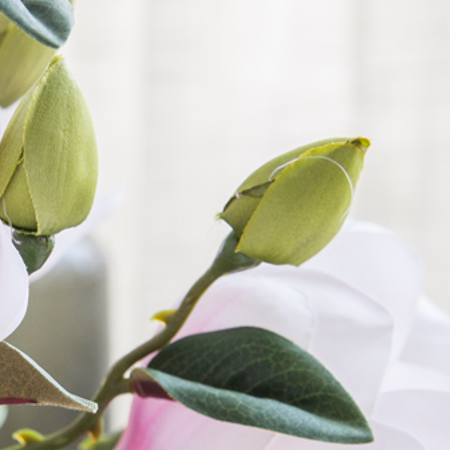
### Estimate the true distance between the yellow-green bud sheath seen at (47,158) and the green stem seen at (121,368). Use a full sentence.
Measured point to point, the yellow-green bud sheath seen at (47,158) and the green stem seen at (121,368) are 0.058 m apart.

### depth from camera for the green stem seen at (121,368)
Use a full sentence.
The camera depth at the green stem seen at (121,368) is 0.389 m.

